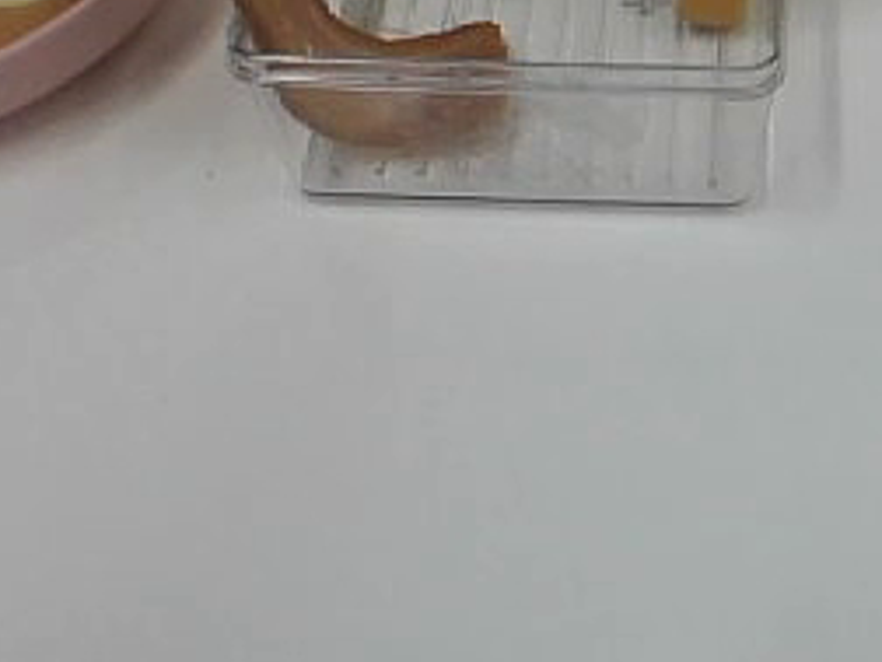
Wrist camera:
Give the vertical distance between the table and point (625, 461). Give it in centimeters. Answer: 0.0 cm.
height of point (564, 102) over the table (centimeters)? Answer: 3.2 cm.
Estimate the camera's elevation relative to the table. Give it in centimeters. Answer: 32.7 cm.
